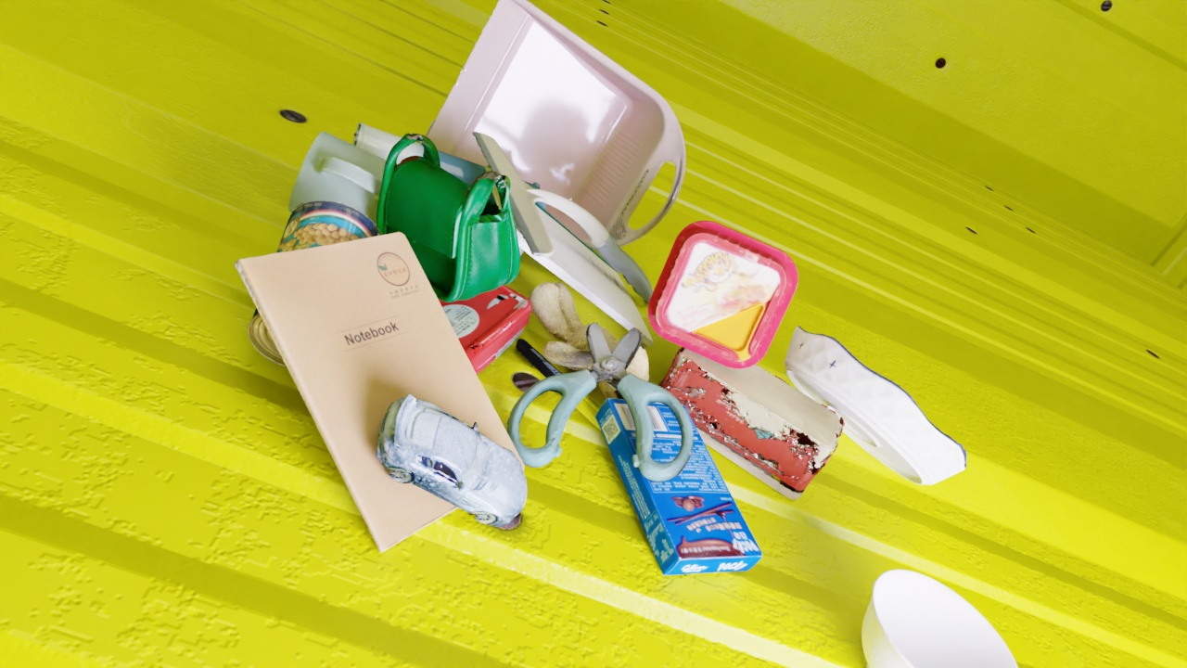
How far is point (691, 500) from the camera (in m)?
0.674
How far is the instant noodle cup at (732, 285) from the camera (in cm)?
80.6
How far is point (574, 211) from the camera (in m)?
0.877
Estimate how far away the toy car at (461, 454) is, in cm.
57.5
